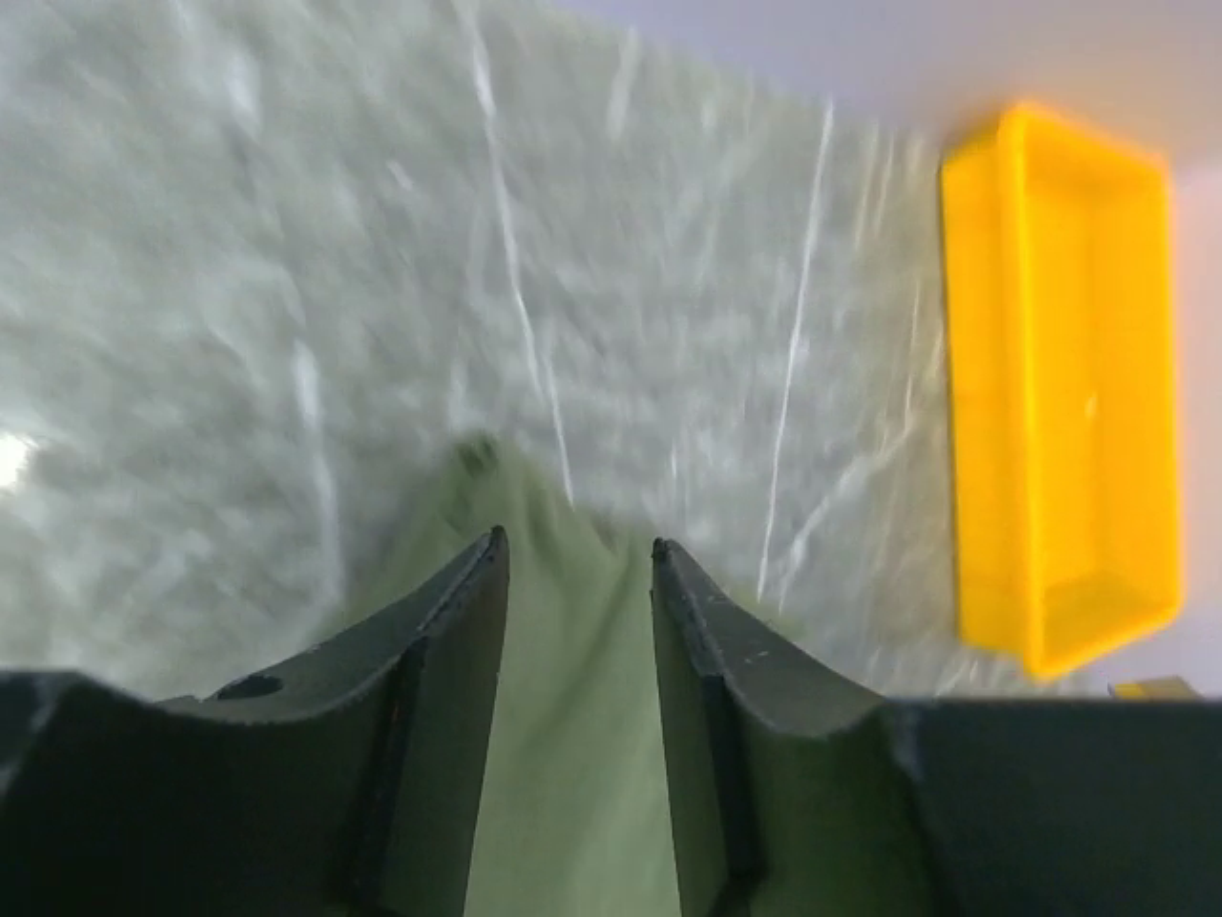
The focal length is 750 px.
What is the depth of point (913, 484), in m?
0.505
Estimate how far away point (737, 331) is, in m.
0.412
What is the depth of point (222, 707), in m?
0.063
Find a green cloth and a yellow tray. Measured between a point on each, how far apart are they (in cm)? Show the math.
Green cloth: at (575, 812), depth ~ 35.0 cm
Yellow tray: at (1054, 209), depth ~ 60.6 cm
Offset across the image ~ 53.3 cm
Depth offset = 60.6 - 35.0 = 25.6 cm
Distance = sqrt(offset across the image**2 + depth offset**2) = sqrt(53.3**2 + 25.6**2) = 59.1 cm
